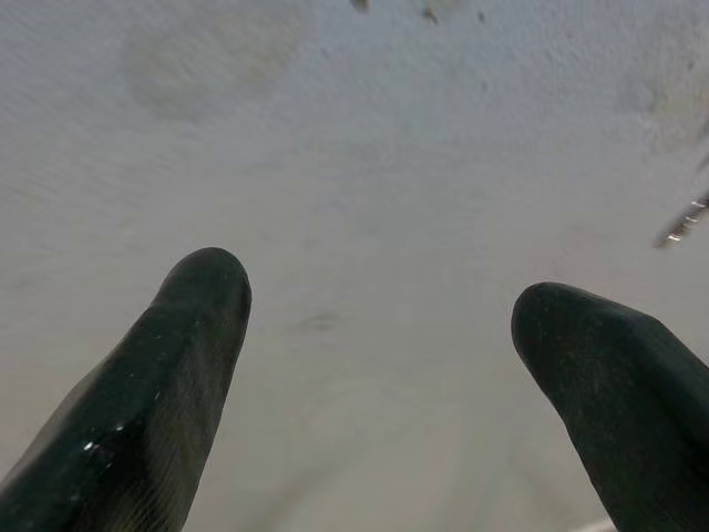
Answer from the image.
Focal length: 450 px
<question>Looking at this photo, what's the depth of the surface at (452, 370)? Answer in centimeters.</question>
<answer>Approx. 37.0 centimeters</answer>
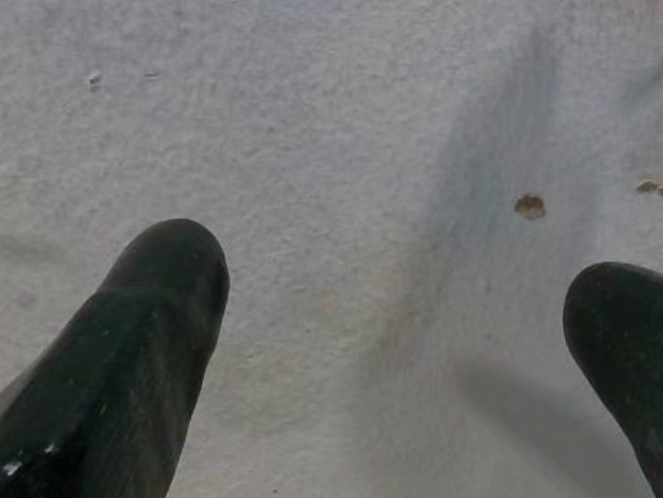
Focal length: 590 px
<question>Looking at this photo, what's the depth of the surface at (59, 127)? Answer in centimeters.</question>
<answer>Approx. 13.0 centimeters</answer>
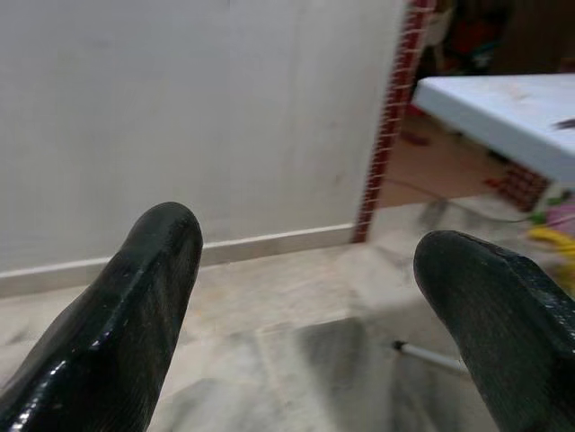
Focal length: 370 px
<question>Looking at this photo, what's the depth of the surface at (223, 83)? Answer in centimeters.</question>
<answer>Approx. 91.5 centimeters</answer>
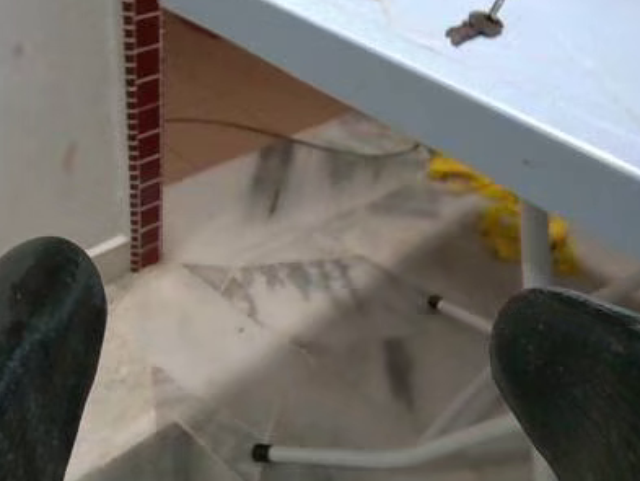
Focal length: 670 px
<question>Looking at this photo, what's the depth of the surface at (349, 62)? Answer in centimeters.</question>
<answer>Approx. 40.1 centimeters</answer>
